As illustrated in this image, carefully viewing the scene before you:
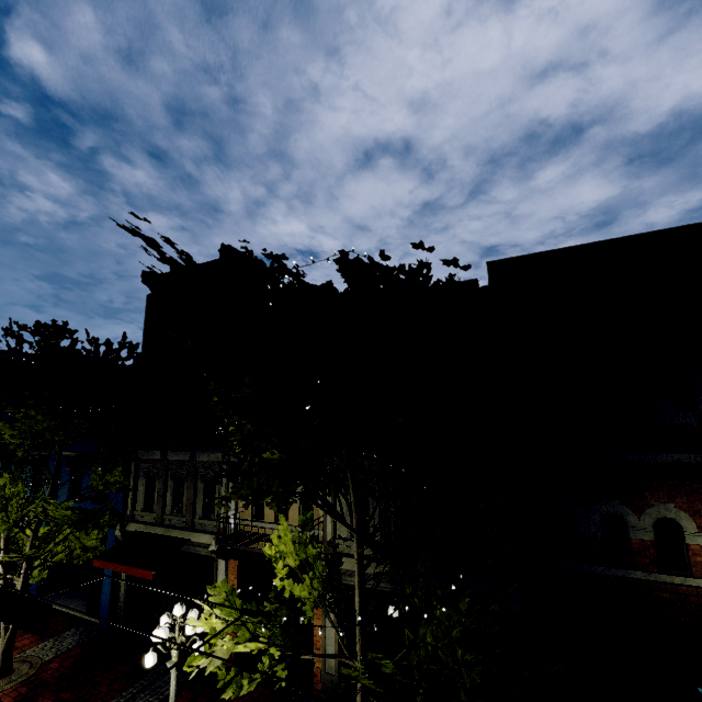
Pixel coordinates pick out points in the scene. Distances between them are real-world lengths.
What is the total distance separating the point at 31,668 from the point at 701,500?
19411mm

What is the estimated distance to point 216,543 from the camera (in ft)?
36.1

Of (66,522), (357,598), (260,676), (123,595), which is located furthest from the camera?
(123,595)

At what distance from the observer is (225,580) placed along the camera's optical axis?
213 inches

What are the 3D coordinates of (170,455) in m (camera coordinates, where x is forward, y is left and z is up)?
(14.03, 7.21, -4.19)

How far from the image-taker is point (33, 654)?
39.2 feet

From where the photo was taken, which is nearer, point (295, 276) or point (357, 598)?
point (357, 598)

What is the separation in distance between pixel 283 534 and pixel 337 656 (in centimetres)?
247

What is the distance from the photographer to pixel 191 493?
43.3ft

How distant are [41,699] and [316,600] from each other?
379 inches

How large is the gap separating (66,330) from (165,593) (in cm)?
1058

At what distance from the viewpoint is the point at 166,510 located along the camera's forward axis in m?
13.8

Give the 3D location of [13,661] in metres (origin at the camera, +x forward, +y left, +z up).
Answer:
(11.55, 11.10, -10.24)

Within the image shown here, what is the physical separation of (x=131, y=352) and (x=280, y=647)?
1313cm

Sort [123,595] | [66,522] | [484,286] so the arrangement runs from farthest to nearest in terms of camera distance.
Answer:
1. [123,595]
2. [66,522]
3. [484,286]

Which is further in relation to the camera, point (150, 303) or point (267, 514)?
point (150, 303)

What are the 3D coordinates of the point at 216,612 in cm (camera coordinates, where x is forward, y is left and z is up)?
(589, 226, -439)

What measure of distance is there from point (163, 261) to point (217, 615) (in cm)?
548

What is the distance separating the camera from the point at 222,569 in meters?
11.8

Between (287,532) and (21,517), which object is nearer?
(287,532)

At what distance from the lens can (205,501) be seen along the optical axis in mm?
13094

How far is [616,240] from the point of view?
861cm

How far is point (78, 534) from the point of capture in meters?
11.4
